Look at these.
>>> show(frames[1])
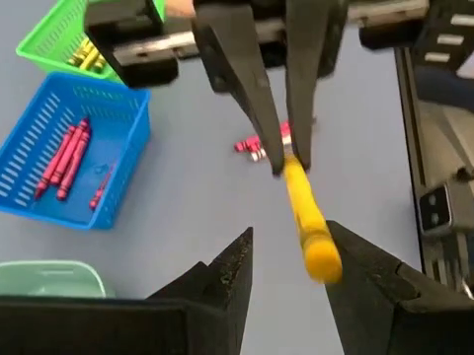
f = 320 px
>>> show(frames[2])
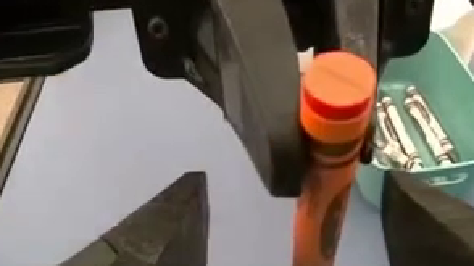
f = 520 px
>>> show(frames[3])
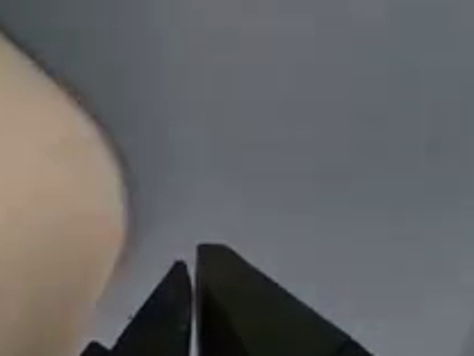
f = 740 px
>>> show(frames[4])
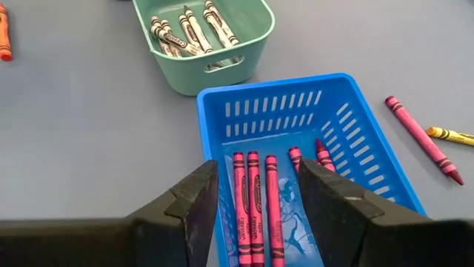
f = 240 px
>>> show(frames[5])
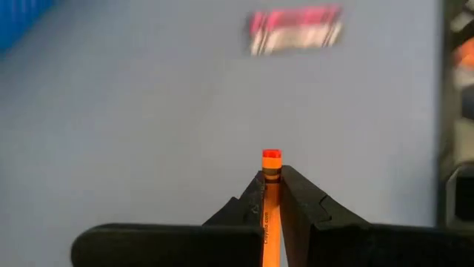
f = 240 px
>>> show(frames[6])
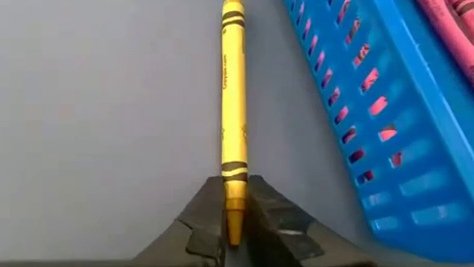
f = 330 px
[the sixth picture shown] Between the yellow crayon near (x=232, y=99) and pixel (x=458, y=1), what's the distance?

Around 0.097 metres

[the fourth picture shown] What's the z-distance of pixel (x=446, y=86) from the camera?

Around 0.248 metres

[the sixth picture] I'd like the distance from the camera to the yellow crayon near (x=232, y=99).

Around 0.109 metres

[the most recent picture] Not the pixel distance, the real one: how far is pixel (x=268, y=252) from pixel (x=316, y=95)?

Around 0.062 metres

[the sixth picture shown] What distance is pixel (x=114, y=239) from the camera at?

Around 0.094 metres

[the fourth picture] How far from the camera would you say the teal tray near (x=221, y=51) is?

Around 0.176 metres

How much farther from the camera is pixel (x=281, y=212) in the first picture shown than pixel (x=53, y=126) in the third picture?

0.215 metres

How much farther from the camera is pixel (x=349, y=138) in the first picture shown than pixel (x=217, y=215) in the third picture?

0.241 metres

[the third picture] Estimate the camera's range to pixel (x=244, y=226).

Around 0.129 metres

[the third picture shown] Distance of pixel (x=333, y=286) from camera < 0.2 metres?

Yes

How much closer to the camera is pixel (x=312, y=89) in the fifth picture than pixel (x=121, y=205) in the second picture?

0.225 metres

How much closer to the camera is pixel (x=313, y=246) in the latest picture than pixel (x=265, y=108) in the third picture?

0.058 metres

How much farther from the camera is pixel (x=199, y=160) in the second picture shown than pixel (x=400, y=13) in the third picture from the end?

0.131 metres

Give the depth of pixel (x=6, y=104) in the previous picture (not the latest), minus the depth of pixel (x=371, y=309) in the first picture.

0.060 metres

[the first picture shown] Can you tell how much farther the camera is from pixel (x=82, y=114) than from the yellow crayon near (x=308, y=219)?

Around 0.273 metres

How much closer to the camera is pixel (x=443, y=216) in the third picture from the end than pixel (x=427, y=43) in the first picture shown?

0.408 metres

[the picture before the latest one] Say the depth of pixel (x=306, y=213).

Around 0.063 metres

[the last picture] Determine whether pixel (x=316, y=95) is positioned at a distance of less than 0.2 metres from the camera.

Yes

